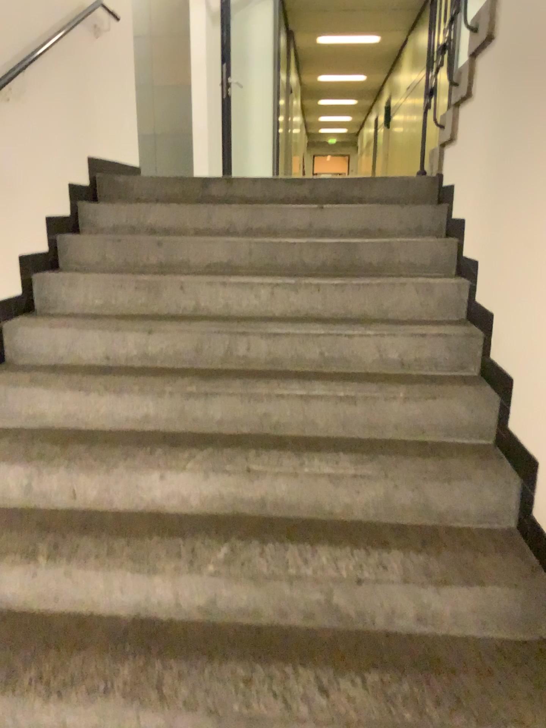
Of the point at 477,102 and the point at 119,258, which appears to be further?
the point at 119,258

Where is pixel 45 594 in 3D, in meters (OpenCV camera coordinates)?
(-0.64, 0.67, 1.69)

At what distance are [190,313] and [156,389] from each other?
0.50 meters

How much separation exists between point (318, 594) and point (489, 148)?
170 cm

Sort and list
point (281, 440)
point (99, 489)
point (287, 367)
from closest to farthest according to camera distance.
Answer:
point (99, 489) → point (281, 440) → point (287, 367)

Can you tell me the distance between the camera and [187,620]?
1.67 m

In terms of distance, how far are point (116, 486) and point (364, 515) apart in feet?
2.58

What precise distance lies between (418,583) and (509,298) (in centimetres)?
100

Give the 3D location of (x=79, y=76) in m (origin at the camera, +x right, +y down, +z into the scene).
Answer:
(-1.01, -1.47, 3.17)

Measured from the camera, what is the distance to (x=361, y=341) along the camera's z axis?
2.43m

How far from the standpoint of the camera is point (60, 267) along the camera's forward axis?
115 inches

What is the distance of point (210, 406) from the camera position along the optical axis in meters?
2.16

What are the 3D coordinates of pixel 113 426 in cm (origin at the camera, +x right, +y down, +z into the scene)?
(-55, 25, 211)

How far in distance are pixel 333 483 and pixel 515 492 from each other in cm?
56

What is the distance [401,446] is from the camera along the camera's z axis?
2.08 meters

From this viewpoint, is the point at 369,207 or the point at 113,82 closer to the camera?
the point at 369,207

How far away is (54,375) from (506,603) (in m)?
1.81

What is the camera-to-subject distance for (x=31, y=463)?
195cm

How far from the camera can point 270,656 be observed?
60.6 inches

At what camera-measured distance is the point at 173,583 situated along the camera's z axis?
1657 millimetres

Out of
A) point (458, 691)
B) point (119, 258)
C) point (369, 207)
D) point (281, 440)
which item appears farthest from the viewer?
point (369, 207)

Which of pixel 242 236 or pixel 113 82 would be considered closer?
pixel 242 236

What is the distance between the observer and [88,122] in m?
3.31
